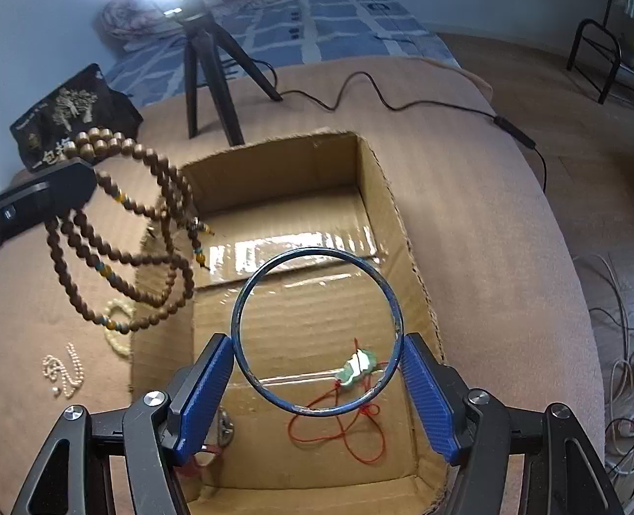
How far away from the viewer does the spot at <161, 91> sit, in centimetres? Round it. Leave out the unit.
49
How far away from the viewer does the spot at <253, 505> sit, in centimetres? Round it. Leave out the unit.
14
How far away from the viewer does the spot at <232, 141> sit, in centimetres? Round it. Leave out the unit.
30
How far away from the viewer does the spot at <92, 384> sit, in centimetres? Round it. Leave out the unit.
21
How far away from the viewer does the spot at <511, 268> sit, in centimetres? Round it. Leave out the unit.
22
